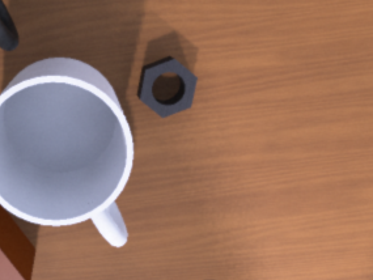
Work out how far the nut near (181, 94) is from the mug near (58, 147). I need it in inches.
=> approx. 3.4 in
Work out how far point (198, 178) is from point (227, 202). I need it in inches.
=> approx. 1.1 in
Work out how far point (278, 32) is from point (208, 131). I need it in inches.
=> approx. 2.9 in
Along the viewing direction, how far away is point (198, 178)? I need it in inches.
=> approx. 13.5 in
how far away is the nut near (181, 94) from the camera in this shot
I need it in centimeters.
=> approx. 31.3 cm
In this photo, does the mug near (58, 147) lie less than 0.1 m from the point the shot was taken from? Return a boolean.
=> false
